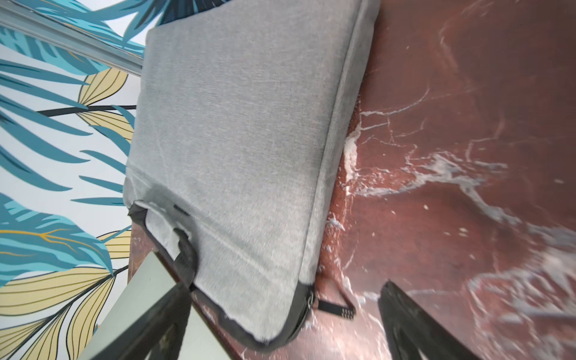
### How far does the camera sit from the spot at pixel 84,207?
Roughly 43.2 cm.

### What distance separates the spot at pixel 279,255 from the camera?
I'd estimate 17.0 cm.

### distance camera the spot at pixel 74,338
About 43.6 cm from the camera.

